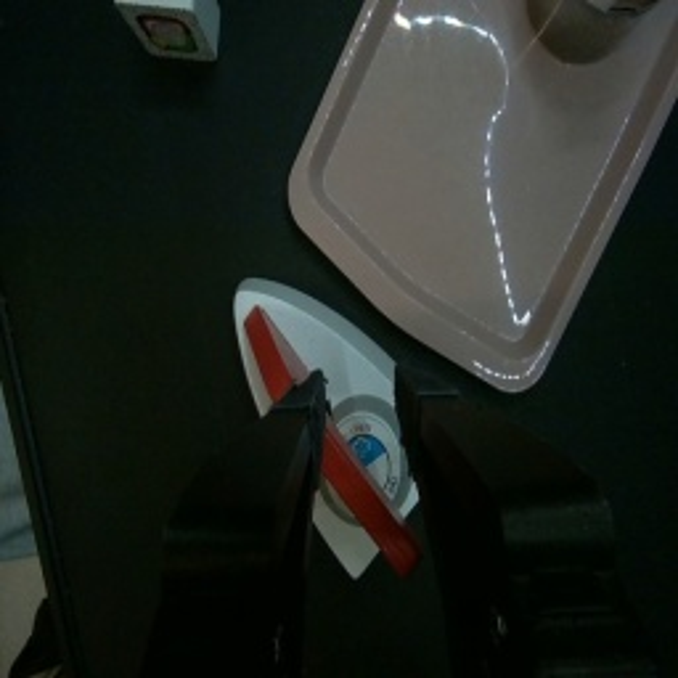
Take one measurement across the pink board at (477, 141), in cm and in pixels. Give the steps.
True size: about 15.5 cm
Opposite edges: (334, 73), (621, 210)
Size in pixels = sqrt((621 - 334)^2 + (210 - 73)^2) = 318 px
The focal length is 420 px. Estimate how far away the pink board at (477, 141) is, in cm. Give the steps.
Distance = focal length * true size / size in pixels = 420 * 15.5 / 318 = 20.5 cm
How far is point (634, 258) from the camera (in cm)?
21.4
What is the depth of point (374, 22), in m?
0.217
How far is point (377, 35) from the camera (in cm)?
21.8
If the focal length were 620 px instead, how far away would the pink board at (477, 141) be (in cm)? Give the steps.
Distance = focal length * true size / size in pixels = 620 * 15.5 / 318 = 30.2 cm
